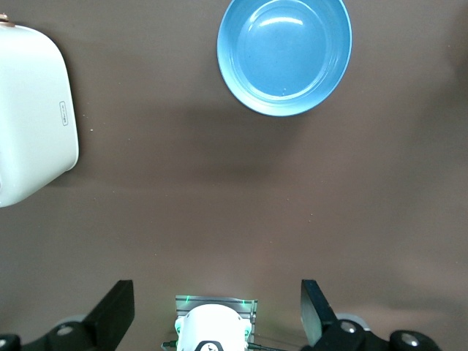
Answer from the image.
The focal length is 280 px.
- If an object sitting exactly at the photo's centre swapped places with the white toaster, which way would the white toaster move, right or left?
= right
- Does the white toaster lie within pixel columns width / 2 to width?
= no
